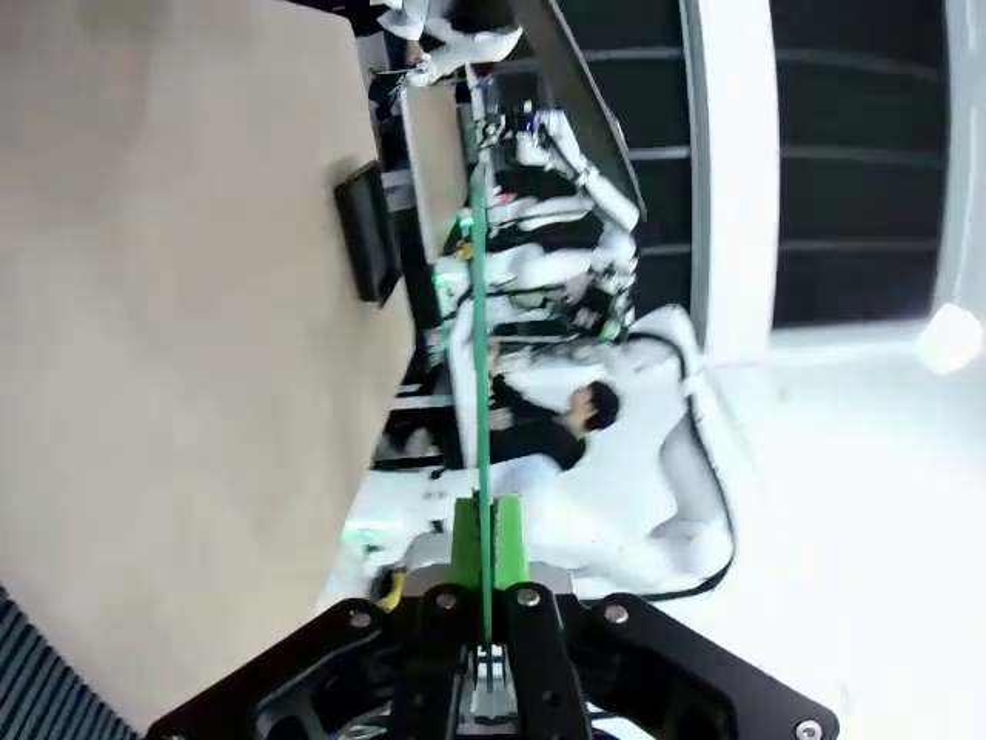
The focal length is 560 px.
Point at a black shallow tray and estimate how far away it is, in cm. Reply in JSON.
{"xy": [361, 199], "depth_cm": 72.3}
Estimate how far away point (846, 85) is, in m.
3.685
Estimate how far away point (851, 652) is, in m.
2.349
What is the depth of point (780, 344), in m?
4.979
